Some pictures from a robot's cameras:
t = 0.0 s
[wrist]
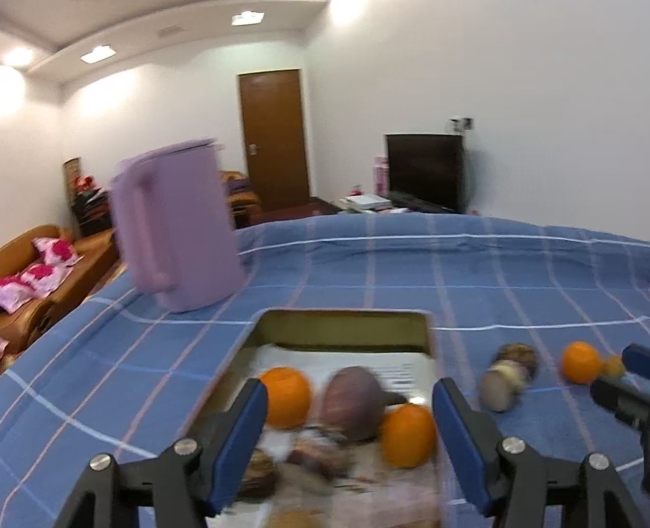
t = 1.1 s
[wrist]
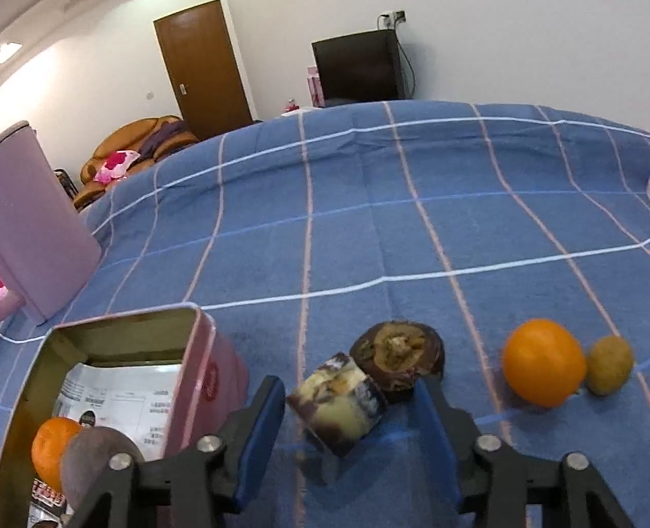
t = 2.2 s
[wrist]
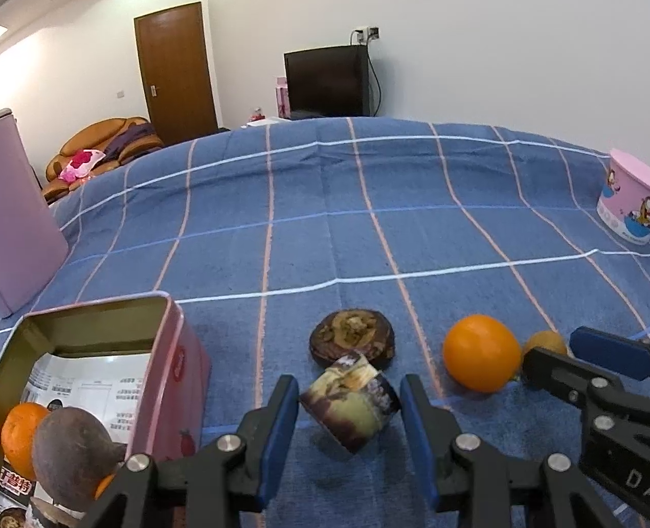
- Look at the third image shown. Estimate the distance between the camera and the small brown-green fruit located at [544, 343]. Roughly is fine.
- roughly 13 cm
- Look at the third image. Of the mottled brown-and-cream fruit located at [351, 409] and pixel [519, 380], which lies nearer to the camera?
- the mottled brown-and-cream fruit located at [351, 409]
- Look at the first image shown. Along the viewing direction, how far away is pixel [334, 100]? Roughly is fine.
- roughly 318 cm
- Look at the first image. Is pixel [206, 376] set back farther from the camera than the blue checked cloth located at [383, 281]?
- no
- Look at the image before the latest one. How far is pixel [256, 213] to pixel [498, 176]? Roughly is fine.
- roughly 22 cm
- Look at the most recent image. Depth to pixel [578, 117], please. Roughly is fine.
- roughly 67 cm
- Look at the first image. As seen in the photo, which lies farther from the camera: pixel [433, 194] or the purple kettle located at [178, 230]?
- pixel [433, 194]
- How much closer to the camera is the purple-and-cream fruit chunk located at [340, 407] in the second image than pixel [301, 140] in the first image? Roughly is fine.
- 410 cm
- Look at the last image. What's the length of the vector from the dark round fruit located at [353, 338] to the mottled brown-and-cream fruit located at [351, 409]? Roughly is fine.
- roughly 5 cm
